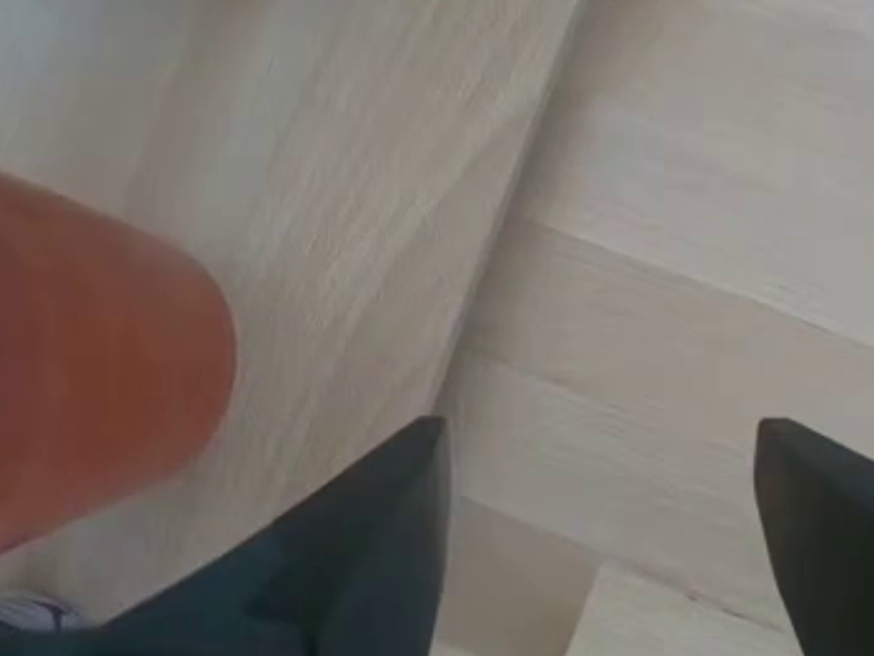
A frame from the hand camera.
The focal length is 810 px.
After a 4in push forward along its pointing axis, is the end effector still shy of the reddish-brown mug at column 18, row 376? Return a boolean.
false
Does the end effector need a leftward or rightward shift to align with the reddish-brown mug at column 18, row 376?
left
